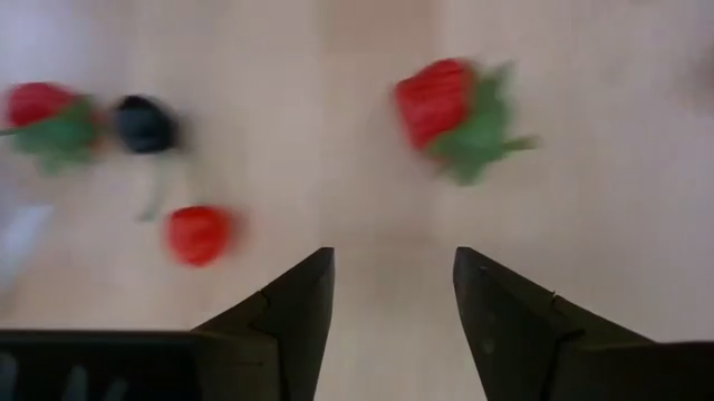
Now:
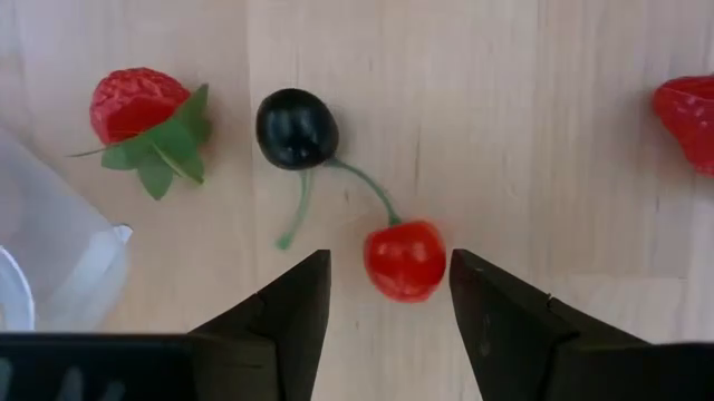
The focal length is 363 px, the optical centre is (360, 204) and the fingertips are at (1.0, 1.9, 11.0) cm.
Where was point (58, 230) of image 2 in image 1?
out of view
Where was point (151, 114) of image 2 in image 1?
[40, 113]
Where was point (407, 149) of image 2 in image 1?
[233, 142]
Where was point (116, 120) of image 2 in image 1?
[16, 117]
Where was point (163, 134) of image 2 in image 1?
[49, 127]
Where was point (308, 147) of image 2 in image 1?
[152, 138]
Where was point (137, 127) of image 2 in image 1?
[28, 122]
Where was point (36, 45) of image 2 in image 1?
out of view
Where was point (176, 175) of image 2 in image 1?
[65, 158]
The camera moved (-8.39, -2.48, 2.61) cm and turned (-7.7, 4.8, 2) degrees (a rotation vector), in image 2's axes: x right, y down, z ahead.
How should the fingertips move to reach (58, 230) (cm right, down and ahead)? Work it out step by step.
Same point in image 1: out of view, so can't triangulate
Depth ≈ 14.2 cm
Right of the camera ≈ -12.0 cm
Down from the camera ≈ 1.0 cm
From the fingertips = (right, down, depth) - fingertips = (-12.0, 1.0, 14.2) - (1.0, 1.9, 11.0) = (-13.0, -0.9, 3.2) cm
Between the fingers? no
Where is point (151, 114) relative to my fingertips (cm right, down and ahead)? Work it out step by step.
Same point in image 1: (40, 113)
Lens distortion: small
Corrected for the turn = (40, 113) rotated by (7.7, -4.8, -2) degrees = (-40, 62)
Parallax in x = -40 - 151 = -191 px
Pixels from centre = -40 - 360 = -400 px
Depth = (focal length · move right - pixels from centre · move ahead) / parallax = (363 · (-8.39) - (-400) · 2.61) / (-191) = (-3045.57 - (-1044)) / (-191) = -2001.57 / (-191) = 10.5 cm
Right of the camera = (x - centre x) · depth / focal length = (151 - 360) · 10.5 / 363 = -6.0 cm
Down from the camera = (y - centre y) · depth / focal length = (114 - 204) · 10.5 / 363 = -2.6 cm
From the fingertips = (right, down, depth) - fingertips = (-6.0, -2.6, 10.5) - (1.0, 1.9, 11.0) = (-7.0, -4.5, -0.5) cm
Between the fingers? no
